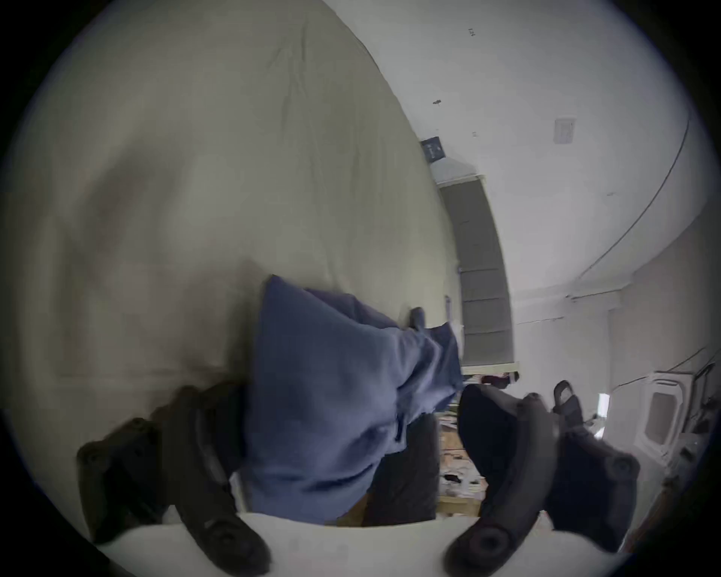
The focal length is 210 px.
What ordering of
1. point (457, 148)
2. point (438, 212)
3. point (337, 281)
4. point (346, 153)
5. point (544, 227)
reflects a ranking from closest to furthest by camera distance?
point (337, 281)
point (346, 153)
point (438, 212)
point (457, 148)
point (544, 227)

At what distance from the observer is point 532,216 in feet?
4.975

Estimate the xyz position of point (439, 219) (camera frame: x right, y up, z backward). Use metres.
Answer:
(0.330, 0.294, -0.829)

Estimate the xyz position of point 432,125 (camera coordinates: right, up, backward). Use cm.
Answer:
(38.2, 87.7, -88.0)

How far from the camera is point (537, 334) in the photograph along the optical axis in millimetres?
3597

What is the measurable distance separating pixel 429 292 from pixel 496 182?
1.364 meters

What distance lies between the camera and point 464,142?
958 millimetres

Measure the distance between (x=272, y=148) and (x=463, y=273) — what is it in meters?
1.095

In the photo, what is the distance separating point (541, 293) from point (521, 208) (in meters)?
3.718

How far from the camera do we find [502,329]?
875 mm

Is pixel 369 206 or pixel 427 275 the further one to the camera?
pixel 427 275

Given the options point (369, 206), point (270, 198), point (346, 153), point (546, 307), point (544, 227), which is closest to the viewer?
point (270, 198)

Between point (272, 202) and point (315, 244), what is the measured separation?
4.4cm

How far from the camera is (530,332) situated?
371.3 centimetres

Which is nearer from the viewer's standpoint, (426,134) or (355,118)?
(355,118)

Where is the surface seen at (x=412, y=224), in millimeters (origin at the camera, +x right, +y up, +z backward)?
(107, 134, -417)

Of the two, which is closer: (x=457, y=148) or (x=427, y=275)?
(x=427, y=275)

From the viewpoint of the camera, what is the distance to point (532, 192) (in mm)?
1233

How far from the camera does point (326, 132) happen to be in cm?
17.1

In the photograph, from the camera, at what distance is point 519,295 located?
4055 millimetres

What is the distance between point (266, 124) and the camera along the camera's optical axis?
10.7 centimetres

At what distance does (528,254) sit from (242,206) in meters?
3.202

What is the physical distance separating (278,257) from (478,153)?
144.0 centimetres
